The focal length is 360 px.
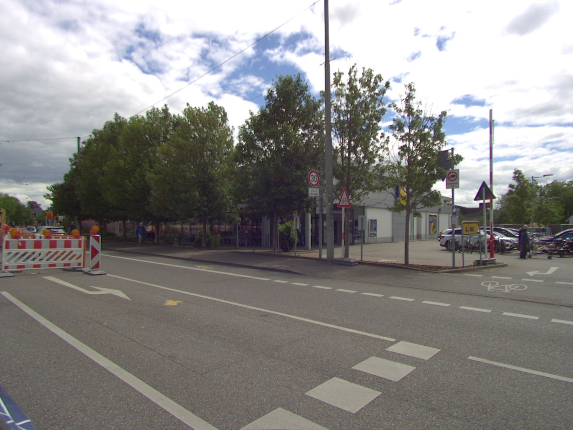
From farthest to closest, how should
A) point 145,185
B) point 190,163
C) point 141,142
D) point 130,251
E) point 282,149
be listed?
1. point 141,142
2. point 145,185
3. point 130,251
4. point 190,163
5. point 282,149

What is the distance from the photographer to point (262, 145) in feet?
58.1

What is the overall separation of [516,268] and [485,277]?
4685mm

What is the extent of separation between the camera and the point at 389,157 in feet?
51.6

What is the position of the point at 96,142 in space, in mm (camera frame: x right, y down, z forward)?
(-18888, -7004, 34997)

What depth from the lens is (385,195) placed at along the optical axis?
15152 millimetres

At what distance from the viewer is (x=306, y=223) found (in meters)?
29.8

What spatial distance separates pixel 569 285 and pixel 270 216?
38.0 feet

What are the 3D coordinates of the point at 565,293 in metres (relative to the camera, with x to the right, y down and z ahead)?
(6.36, 1.74, 8.33)

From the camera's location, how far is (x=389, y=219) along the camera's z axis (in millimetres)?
36864

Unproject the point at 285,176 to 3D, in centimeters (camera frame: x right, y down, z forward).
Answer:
(-4, -160, 1525)

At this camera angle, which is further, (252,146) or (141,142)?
(141,142)

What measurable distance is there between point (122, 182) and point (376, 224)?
2221 centimetres

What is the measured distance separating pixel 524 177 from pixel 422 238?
854 inches

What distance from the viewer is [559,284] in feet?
32.4

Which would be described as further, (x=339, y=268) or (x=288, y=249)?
(x=288, y=249)

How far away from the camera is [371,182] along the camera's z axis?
1349 centimetres

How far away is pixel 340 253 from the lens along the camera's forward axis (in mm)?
24965

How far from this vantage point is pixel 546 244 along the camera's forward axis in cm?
1966

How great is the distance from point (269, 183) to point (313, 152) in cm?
248

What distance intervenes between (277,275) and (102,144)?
24.6m

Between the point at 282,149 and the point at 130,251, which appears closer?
the point at 282,149

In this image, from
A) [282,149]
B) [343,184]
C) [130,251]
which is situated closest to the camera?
[343,184]
